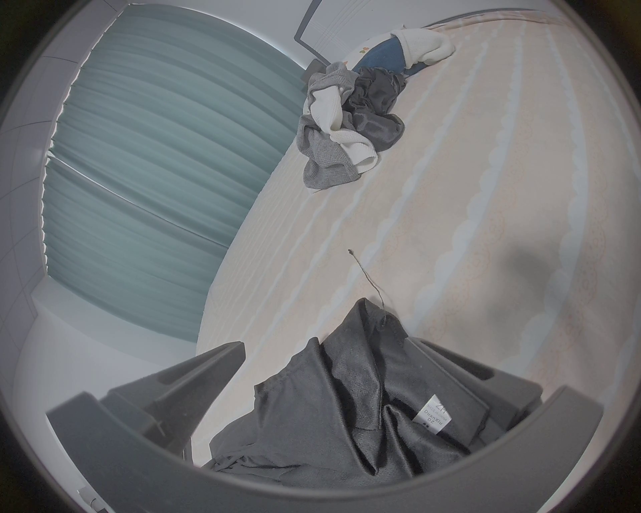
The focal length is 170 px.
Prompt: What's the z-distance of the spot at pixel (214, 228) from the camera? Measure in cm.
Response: 141.2 cm

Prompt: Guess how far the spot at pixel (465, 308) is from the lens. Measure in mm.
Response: 92 mm

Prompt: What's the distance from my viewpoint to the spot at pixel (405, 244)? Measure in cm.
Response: 14.8 cm

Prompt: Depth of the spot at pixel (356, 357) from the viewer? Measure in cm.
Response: 12.4 cm

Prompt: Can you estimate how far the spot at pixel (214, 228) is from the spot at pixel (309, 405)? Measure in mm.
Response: 1638 mm

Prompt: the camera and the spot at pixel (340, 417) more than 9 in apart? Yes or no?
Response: No

